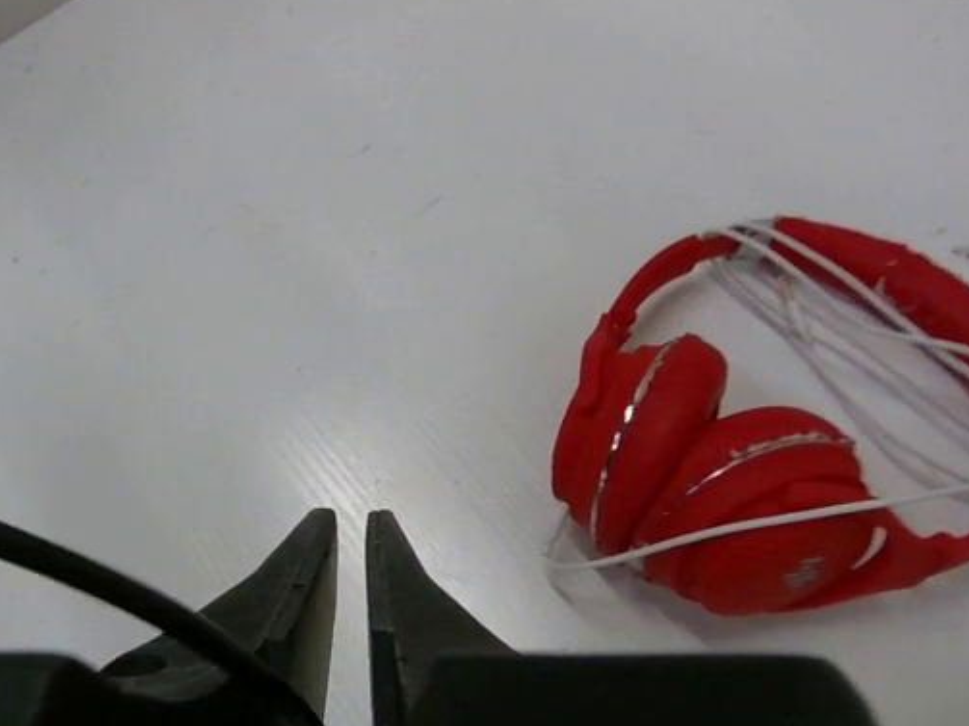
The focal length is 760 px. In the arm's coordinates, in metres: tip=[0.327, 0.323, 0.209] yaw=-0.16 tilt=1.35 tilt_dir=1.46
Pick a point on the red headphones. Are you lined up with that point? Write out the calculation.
Red headphones: at (652, 468)
Where the gripper would land if it went straight down: (462, 684)
Gap right in the picture ≈ 0.078 m
Gap up in the picture ≈ 0.060 m
Picture right, in the arm's axes = (cos(yaw), sin(yaw)) = (cos(-0.16), sin(-0.16)) = (0.987, -0.159)
Picture up, in the arm's axes = (-sin(yaw), cos(yaw)) = (0.159, 0.987)
Move = gap right × picture right + gap up × picture up = 0.078 × (0.987, -0.159) + 0.060 × (0.159, 0.987) = (0.087, 0.047) m
New position = tip + move = (0.327, 0.323) + (0.087, 0.047) = (0.414, 0.370) m
Length of the move = √(0.087² + 0.047²) = 0.099 m
Lined up (within 0.02 m)? 0.099 ≥ 0.02, so no
